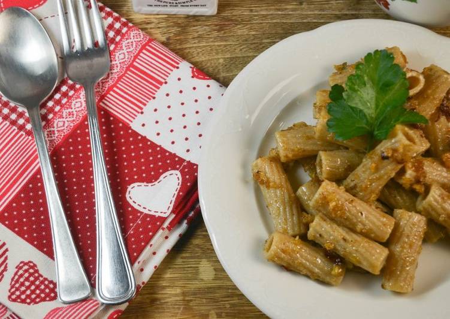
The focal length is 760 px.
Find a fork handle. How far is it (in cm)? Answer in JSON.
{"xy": [108, 225], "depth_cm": 44.4}
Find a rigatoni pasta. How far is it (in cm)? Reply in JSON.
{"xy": [385, 162], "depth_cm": 41.0}
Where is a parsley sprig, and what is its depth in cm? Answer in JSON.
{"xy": [371, 100], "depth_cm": 41.7}
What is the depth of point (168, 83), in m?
0.476
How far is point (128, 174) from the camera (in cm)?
46.2
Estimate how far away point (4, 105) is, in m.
0.474
